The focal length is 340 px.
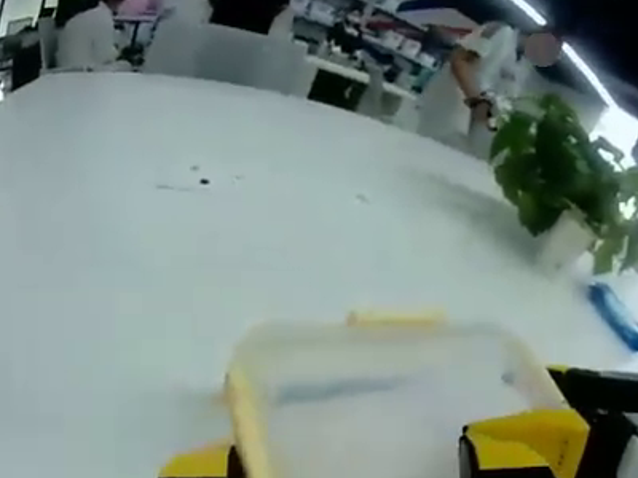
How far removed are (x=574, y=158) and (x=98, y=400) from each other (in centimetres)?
62.7

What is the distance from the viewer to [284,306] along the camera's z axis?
0.801 feet

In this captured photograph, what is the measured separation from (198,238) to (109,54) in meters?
2.142

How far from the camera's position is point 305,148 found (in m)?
0.544

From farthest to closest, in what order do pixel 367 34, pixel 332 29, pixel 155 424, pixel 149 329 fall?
pixel 367 34 → pixel 332 29 → pixel 149 329 → pixel 155 424

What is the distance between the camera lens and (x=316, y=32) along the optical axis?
4.248m

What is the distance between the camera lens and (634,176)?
0.395 m

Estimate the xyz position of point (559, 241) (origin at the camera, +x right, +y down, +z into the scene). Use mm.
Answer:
(403, -10, 470)

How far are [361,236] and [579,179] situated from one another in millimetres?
375

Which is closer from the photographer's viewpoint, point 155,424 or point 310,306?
point 155,424

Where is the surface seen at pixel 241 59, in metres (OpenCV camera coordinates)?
(-0.221, -0.499, 0.825)

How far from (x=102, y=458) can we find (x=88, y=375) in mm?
50

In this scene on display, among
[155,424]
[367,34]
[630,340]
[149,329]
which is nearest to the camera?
[155,424]

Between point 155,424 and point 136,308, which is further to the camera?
point 136,308

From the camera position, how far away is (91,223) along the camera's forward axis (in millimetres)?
247

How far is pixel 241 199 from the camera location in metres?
0.349

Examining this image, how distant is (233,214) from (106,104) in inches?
16.46

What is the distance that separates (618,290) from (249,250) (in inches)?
38.20

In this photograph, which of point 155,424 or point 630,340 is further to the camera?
point 630,340

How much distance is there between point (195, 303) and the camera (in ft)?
0.721

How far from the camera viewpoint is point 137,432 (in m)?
0.135

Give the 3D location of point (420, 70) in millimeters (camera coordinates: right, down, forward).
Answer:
(1389, -2514, 4362)

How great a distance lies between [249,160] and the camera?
43.7 cm
